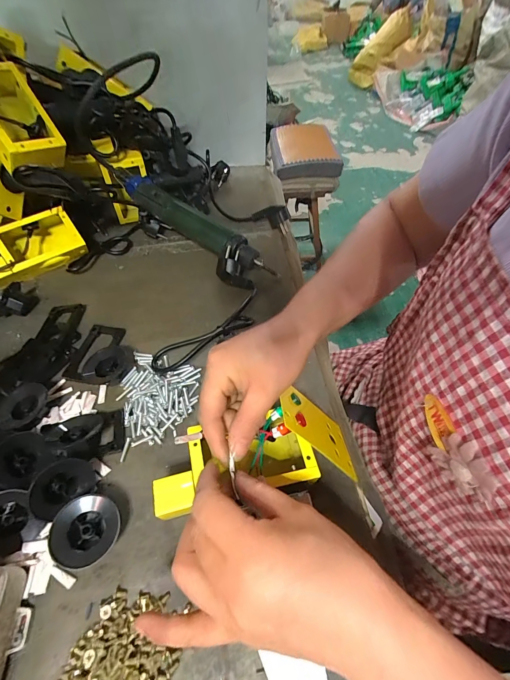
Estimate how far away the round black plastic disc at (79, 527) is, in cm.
24.9
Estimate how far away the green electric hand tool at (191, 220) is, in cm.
45.5
